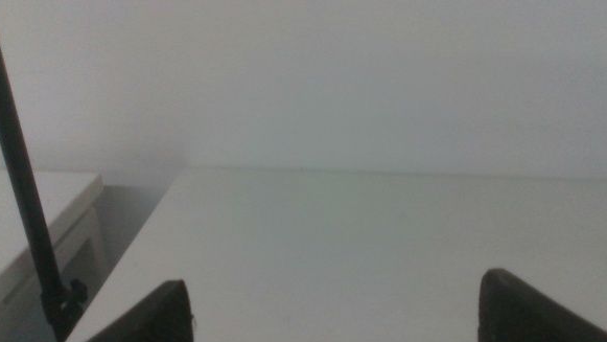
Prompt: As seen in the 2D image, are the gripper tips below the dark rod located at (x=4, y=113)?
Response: yes

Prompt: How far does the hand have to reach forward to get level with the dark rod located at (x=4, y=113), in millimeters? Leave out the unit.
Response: 278

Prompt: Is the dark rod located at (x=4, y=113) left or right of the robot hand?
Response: left

